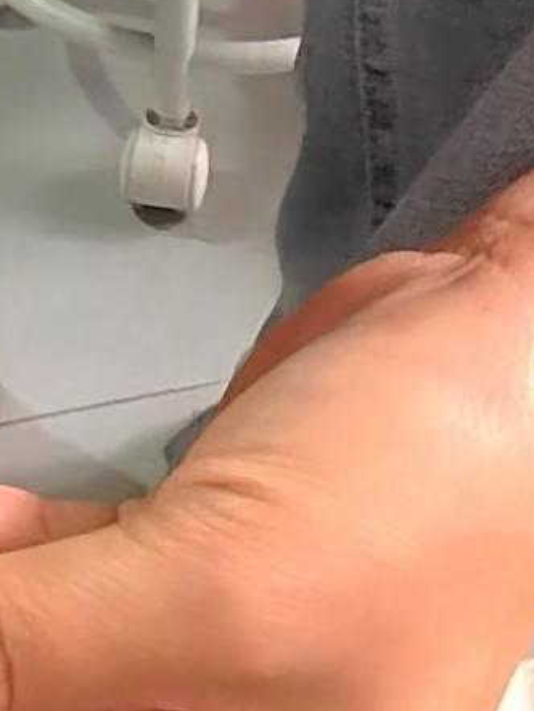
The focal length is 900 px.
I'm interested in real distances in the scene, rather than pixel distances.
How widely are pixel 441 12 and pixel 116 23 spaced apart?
1.091ft

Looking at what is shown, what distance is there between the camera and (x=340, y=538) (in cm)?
9.2

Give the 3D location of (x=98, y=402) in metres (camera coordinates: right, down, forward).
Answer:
(-0.090, 0.025, 0.469)

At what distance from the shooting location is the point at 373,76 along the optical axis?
8.45 inches

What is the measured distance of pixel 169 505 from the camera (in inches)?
3.80

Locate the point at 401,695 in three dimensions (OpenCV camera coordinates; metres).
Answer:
(0.014, 0.037, 0.096)

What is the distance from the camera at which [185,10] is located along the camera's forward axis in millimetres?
466

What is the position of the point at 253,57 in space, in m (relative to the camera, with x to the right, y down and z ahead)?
(-0.009, -0.163, 0.504)

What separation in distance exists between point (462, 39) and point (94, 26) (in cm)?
33.7

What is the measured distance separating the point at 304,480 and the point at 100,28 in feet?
1.458

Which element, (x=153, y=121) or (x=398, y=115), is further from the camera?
(x=153, y=121)

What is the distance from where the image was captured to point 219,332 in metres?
0.502

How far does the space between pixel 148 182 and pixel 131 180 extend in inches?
0.40

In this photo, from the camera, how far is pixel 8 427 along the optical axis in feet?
1.477

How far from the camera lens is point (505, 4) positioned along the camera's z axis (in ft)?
0.608

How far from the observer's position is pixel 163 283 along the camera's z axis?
51.8cm

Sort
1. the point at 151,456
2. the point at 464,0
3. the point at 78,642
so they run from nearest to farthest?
the point at 78,642, the point at 464,0, the point at 151,456

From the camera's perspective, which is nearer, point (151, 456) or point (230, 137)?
point (151, 456)

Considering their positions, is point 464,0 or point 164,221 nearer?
point 464,0

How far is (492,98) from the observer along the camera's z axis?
163 mm

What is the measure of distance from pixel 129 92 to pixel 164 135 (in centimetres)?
14.0

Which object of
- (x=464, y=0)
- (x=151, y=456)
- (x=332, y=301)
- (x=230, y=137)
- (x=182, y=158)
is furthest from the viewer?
(x=230, y=137)
